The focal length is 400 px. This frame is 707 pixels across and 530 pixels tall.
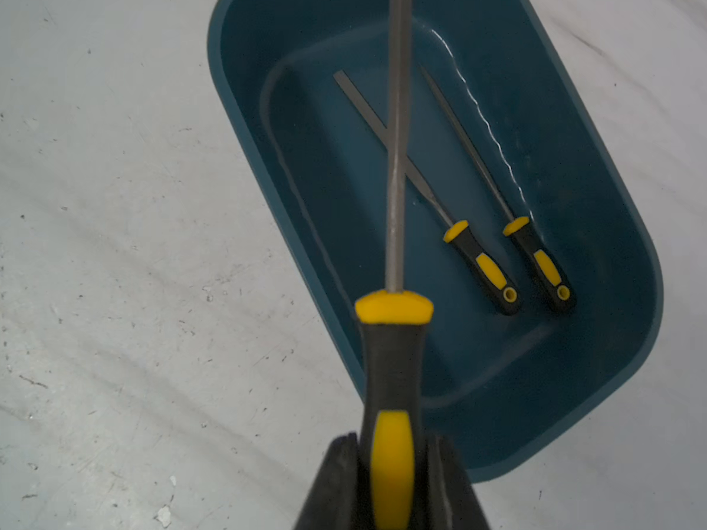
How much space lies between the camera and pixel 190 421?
22.4 centimetres

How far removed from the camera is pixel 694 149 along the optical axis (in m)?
0.28

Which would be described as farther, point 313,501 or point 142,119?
point 142,119

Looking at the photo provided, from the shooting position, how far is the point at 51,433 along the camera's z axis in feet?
0.71

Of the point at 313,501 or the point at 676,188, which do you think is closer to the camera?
the point at 313,501

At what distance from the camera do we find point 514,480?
0.789ft

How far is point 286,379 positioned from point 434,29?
225 mm

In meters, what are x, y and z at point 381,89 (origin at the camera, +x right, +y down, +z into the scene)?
(0.019, -0.106, 0.249)

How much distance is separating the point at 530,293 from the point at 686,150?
0.592 ft

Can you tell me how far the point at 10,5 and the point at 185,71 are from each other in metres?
0.10

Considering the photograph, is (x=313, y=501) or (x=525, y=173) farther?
(x=525, y=173)

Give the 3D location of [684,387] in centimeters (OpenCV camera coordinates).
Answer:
(23.1, 8.0, 25.9)

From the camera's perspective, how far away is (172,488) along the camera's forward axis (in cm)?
22.1

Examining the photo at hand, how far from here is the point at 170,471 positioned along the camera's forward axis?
221mm

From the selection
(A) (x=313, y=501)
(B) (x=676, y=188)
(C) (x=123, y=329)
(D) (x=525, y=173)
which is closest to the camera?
(A) (x=313, y=501)

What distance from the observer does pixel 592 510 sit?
0.24 meters

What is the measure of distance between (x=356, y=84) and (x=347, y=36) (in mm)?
29

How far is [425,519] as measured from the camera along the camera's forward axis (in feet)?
0.25

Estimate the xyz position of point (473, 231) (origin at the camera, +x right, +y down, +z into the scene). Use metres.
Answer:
(0.078, -0.020, 0.248)

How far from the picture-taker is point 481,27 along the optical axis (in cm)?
22.4

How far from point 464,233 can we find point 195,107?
17.5 centimetres

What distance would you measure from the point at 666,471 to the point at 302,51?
0.35 metres

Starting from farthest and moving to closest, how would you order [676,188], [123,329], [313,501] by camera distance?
[676,188] > [123,329] > [313,501]
